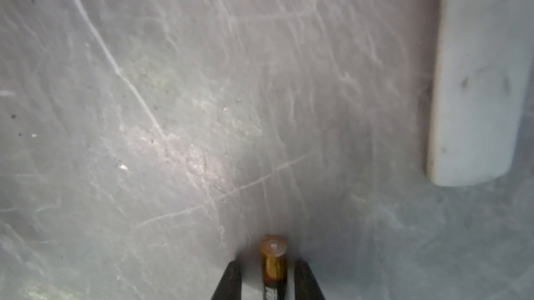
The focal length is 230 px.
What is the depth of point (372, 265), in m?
0.093
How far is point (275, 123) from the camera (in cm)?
8.0
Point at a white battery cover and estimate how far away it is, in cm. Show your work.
Location: (482, 68)
Opposite edges: (436, 56), (530, 71)
Size in the image = sqrt((530 - 436)**2 + (71 - 56)**2) = 95 px
Actual size ~ 2.8 cm
Distance from the camera = focal length * actual size / size in the image = 230 * 2.8 / 95 = 6.8 cm
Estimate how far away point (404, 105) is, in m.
0.075
